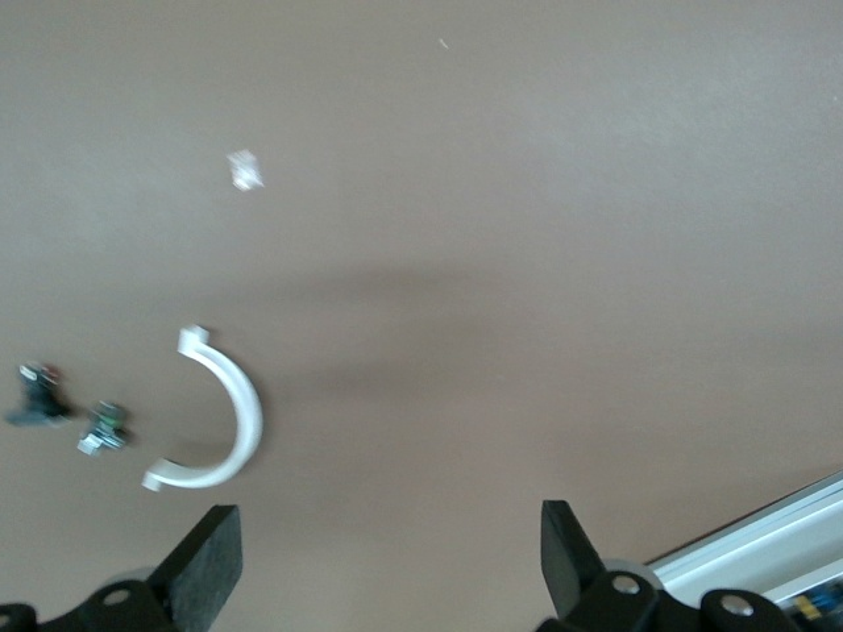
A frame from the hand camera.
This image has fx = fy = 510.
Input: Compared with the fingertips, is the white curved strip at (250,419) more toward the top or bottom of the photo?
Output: top
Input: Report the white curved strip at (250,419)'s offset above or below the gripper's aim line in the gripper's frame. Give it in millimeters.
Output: down by 70
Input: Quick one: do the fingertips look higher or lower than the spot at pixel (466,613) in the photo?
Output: higher
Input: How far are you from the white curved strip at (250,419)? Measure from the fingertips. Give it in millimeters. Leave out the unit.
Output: 403
